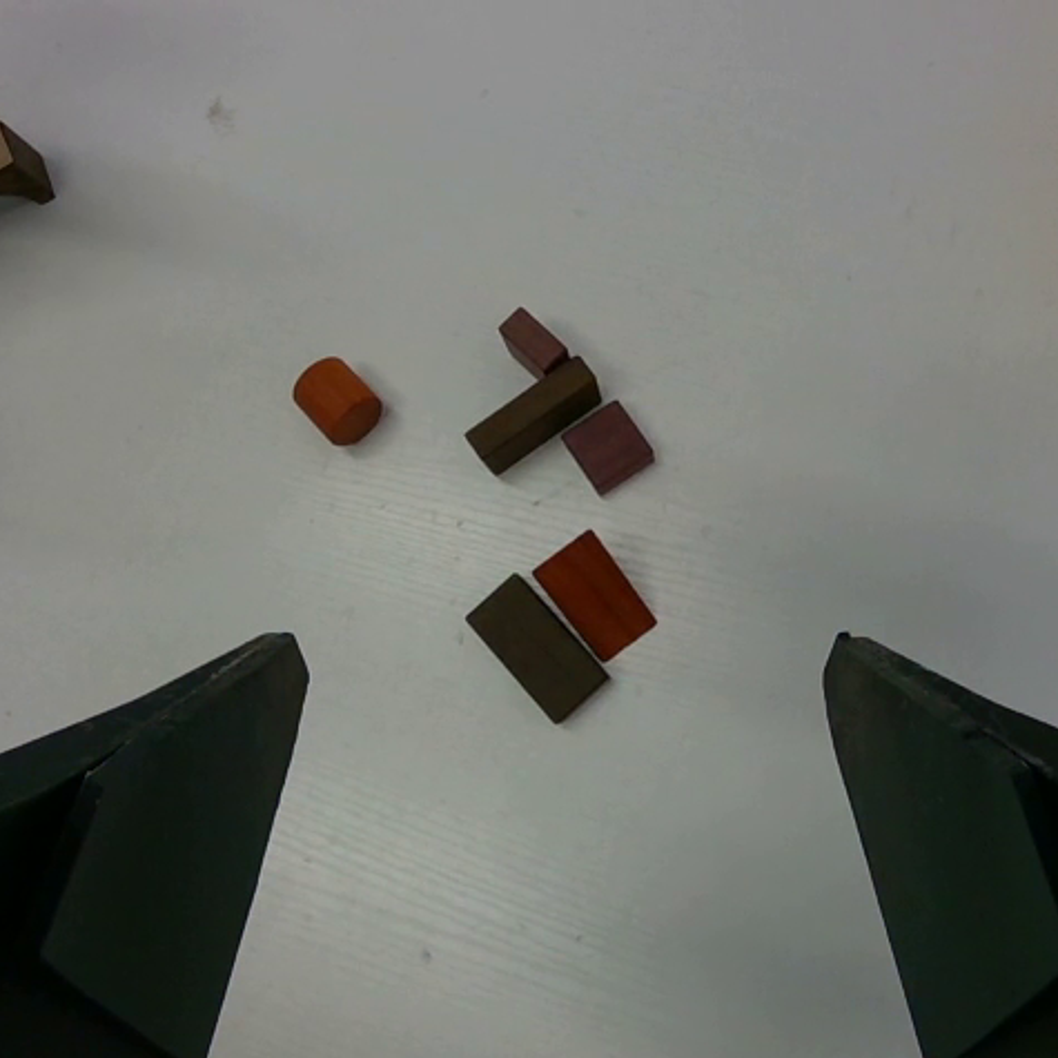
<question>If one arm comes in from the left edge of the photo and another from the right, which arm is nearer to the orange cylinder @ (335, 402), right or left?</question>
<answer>Left.</answer>
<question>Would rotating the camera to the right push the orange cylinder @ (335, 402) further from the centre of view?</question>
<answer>Yes.</answer>
